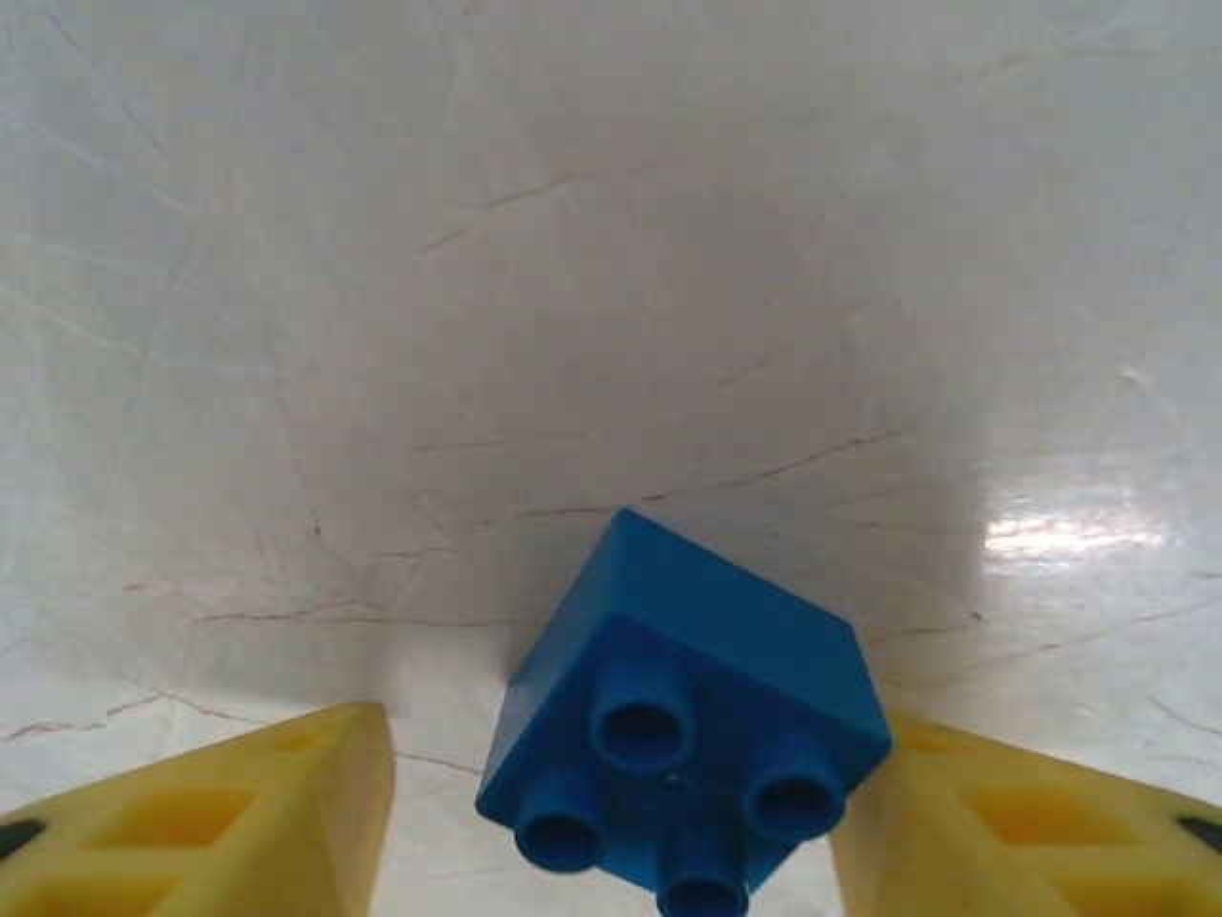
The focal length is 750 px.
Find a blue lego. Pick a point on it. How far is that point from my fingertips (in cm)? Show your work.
Where the fingertips would meet: pixel (606, 745), depth ≈ 9.3 cm
Blue lego: pixel (690, 726), depth ≈ 6.5 cm
Forward = object depth − fingertip depth = 6.5 − 9.3 = -2.8 cm
Right of the fingertips ≈ 0.7 cm
Down from the fingertips ≈ -1.2 cm
Distance = √(forward² + right² + down²) = √((-2.8)² + 0.7² + (-1.2)²) = 3.1 cm
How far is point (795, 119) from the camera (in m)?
0.07
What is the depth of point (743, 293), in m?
0.07
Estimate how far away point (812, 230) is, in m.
0.07
